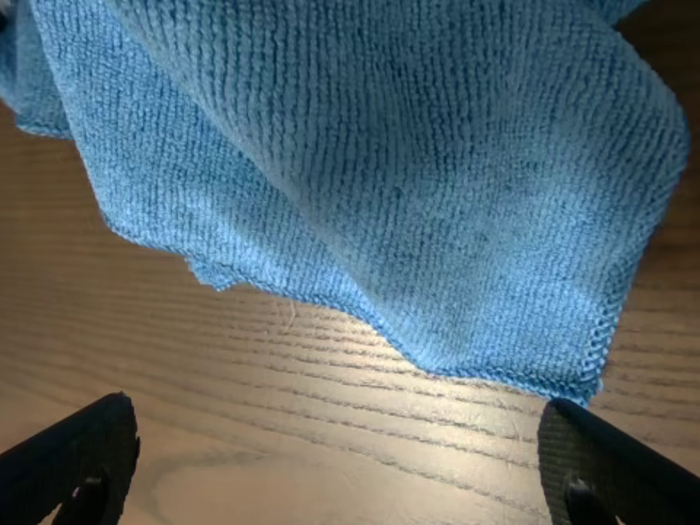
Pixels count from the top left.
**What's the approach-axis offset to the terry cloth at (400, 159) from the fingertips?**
about 2.4 cm

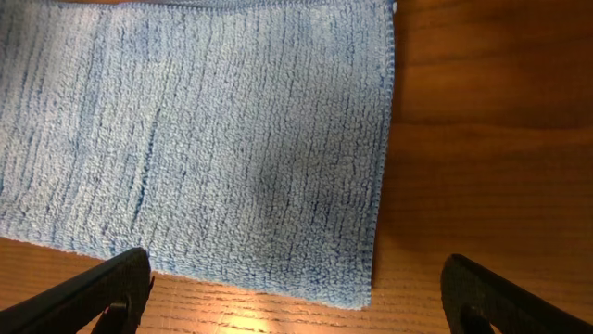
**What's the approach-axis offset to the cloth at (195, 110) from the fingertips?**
about 9.5 cm

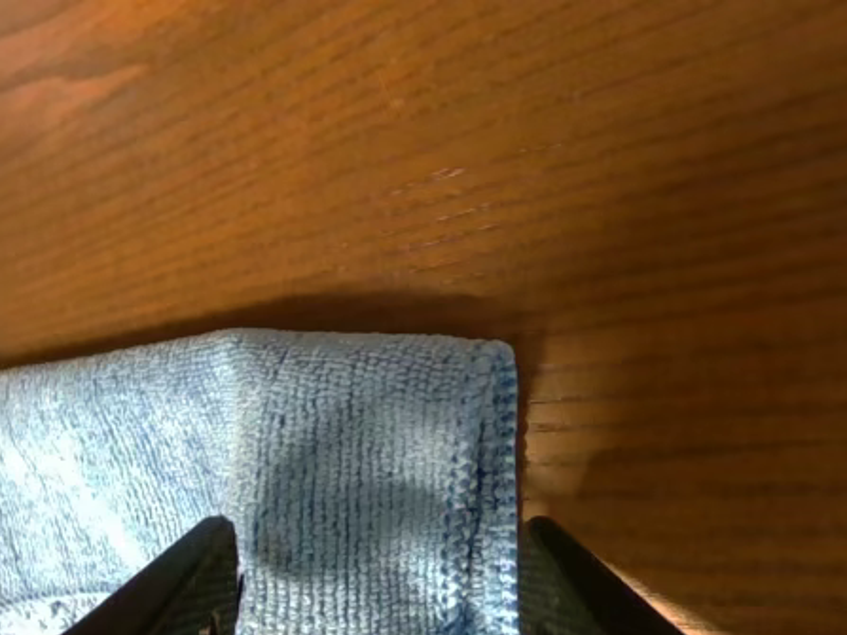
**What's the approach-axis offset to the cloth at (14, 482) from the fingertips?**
about 6.2 cm

